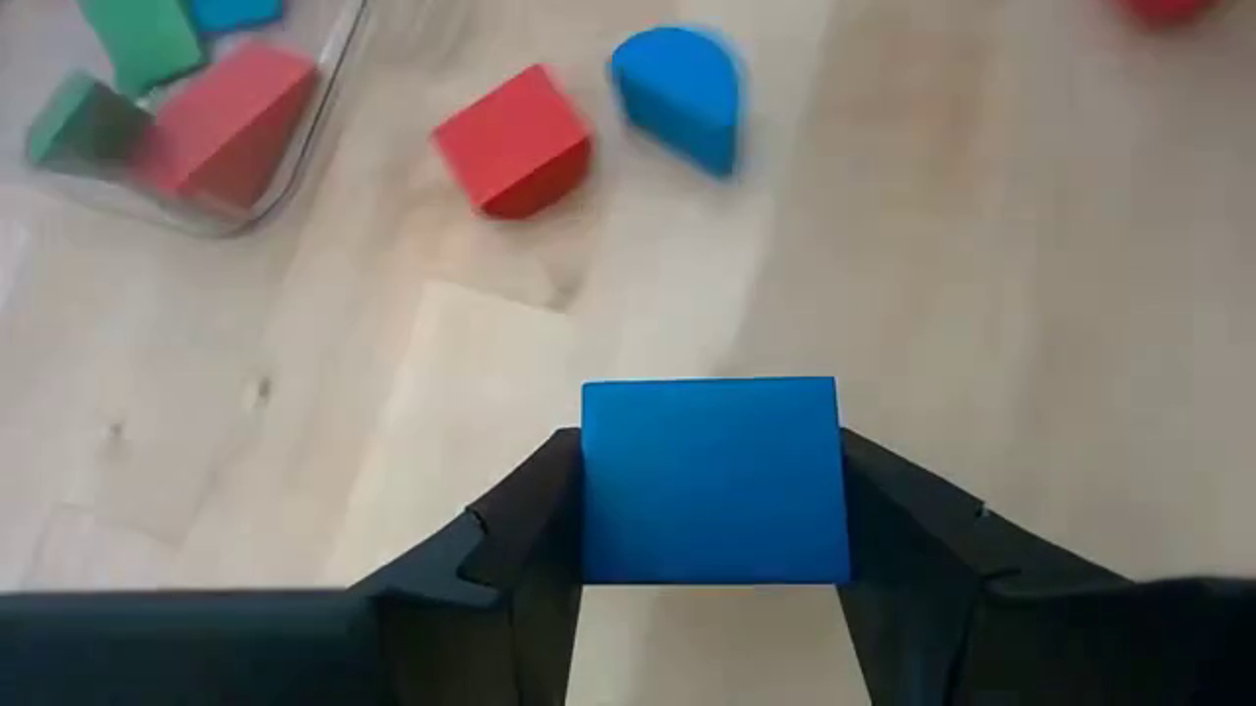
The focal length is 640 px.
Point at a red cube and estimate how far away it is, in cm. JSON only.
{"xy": [513, 140], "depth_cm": 17.3}
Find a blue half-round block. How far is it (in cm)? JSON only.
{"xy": [680, 91], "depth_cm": 16.1}
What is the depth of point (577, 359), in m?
0.182
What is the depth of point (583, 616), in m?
0.169
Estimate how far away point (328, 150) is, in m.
0.204
